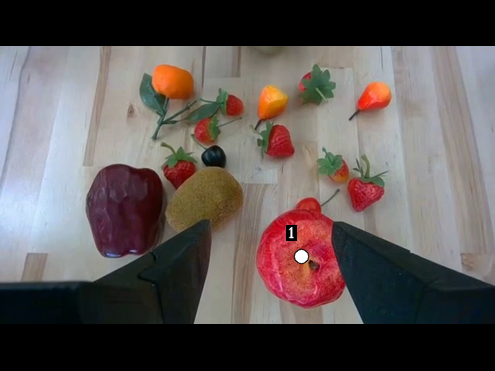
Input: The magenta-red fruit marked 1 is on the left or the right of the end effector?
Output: Right
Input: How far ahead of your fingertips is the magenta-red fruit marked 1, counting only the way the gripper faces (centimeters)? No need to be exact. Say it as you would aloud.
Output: Six centimetres
